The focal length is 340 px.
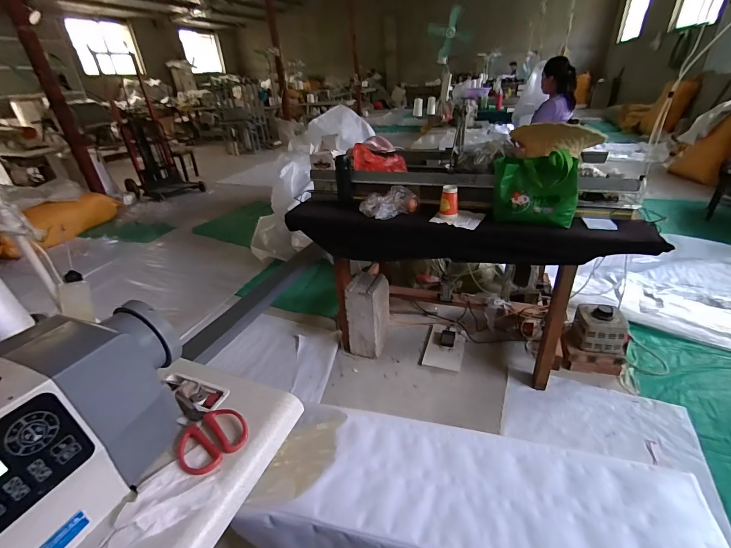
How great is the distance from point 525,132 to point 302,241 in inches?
73.88

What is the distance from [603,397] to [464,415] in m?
0.594

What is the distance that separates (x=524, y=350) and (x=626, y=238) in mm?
844

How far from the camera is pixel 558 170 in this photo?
106.8 cm

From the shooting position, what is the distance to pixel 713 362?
5.188 feet

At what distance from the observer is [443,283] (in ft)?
5.871

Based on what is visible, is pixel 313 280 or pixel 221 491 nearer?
pixel 221 491

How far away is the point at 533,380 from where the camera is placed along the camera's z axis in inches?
60.77

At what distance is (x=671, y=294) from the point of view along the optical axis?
2078 mm

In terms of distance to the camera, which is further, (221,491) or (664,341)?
(664,341)

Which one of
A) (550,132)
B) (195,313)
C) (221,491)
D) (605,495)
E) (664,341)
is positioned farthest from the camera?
(195,313)

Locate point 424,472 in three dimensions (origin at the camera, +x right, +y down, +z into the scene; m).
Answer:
(0.122, 0.411, 0.713)

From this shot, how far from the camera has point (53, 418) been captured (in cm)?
38.2

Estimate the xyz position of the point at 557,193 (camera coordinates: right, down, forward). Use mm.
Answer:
(609, -257, 1092)

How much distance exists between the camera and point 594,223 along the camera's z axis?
117.2 centimetres

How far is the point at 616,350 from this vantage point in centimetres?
152.6

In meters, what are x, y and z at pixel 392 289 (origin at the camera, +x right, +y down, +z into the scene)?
(0.171, 0.096, 2.171)

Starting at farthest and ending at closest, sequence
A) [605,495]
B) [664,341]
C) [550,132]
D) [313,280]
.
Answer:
1. [313,280]
2. [664,341]
3. [550,132]
4. [605,495]

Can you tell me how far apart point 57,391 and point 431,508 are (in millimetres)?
626

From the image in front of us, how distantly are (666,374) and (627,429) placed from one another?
0.458 metres

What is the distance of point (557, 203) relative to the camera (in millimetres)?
1111

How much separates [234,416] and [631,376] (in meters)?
1.729
